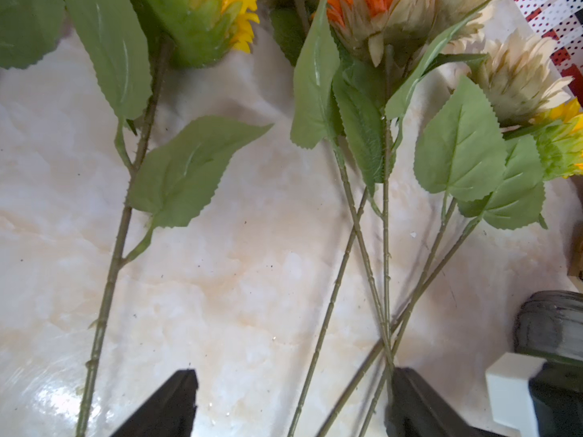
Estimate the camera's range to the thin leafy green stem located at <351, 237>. Approx. 22.8 cm
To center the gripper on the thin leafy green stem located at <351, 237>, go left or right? Right
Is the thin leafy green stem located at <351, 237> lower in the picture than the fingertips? No
